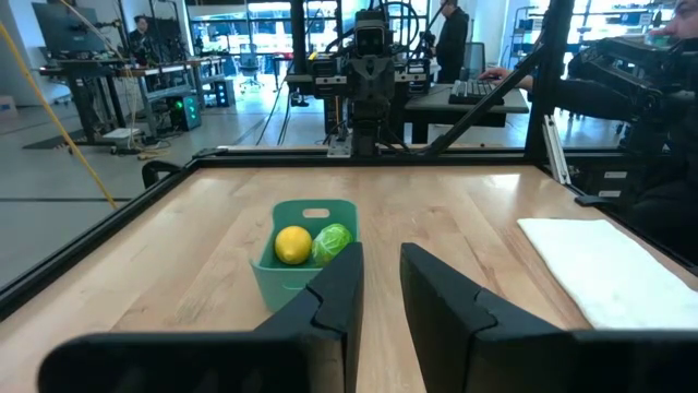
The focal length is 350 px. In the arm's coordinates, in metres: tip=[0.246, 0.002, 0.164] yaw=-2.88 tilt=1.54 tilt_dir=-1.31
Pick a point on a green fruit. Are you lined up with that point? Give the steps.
Green fruit: pixel (332, 241)
Where the gripper would land if lowered vertically: below the image
Gap right in the image ~ -0.034 m
Gap up in the image ~ 0.242 m
Image right, in the arm's axes = (cos(yaw), sin(yaw)) = (cos(-2.88), sin(-2.88)) = (-0.966, -0.259)
Image up, in the arm's axes = (-sin(yaw), cos(yaw)) = (0.259, -0.966)
Move = gap right * image right + gap up * image up = -0.034 * (-0.966, -0.259) + 0.242 * (0.259, -0.966) = (0.096, -0.225) m
New position = tip + move = (0.246, 0.002) + (0.096, -0.225) = (0.342, -0.223) m
Distance to move = sqrt(0.096**2 + (-0.225)**2) = 0.245 m
Lined up (within 0.02 m)? 0.245 >= 0.02, so no
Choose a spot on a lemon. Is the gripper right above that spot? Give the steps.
Lemon: pixel (291, 245)
Where the gripper would land if lowered vertically: below the image
Gap right in the image ~ -0.078 m
Gap up in the image ~ 0.246 m
Image right, in the arm's axes = (cos(yaw), sin(yaw)) = (cos(-2.88), sin(-2.88)) = (-0.966, -0.259)
Image up, in the arm's axes = (-sin(yaw), cos(yaw)) = (0.259, -0.966)
Move = gap right * image right + gap up * image up = -0.078 * (-0.966, -0.259) + 0.246 * (0.259, -0.966) = (0.139, -0.217) m
New position = tip + move = (0.246, 0.002) + (0.139, -0.217) = (0.385, -0.215) m
Distance to move = sqrt(0.139**2 + (-0.217)**2) = 0.258 m
Lined up (within 0.02 m)? 0.258 >= 0.02, so no
